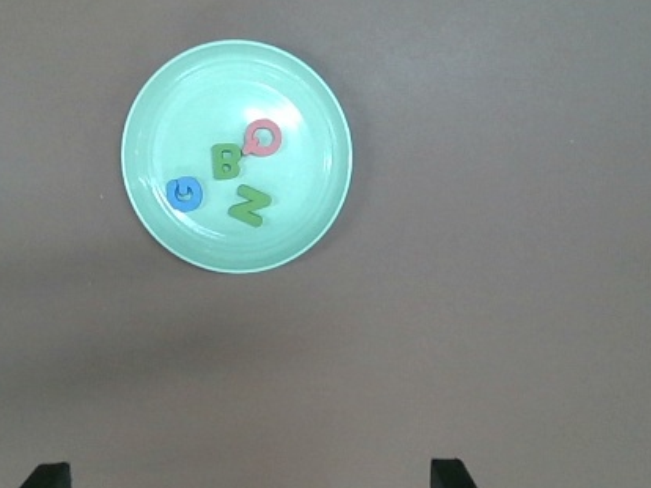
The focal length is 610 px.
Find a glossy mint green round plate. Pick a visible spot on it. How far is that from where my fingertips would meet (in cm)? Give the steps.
Where the fingertips would meet: pixel (251, 471), depth ~ 16.4 cm
Glossy mint green round plate: pixel (236, 137), depth ~ 53.7 cm
Forward = object depth - fingertip depth = 53.7 - 16.4 = 37.3 cm
Right of the fingertips ~ -3.8 cm
Down from the fingertips ~ -15.8 cm
Total distance = sqrt(forward**2 + right**2 + down**2) = sqrt(37.3**2 + (-3.8)**2 + (-15.8)**2) = 40.7 cm
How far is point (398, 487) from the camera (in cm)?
59.4
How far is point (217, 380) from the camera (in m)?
0.576
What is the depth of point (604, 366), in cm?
57.5
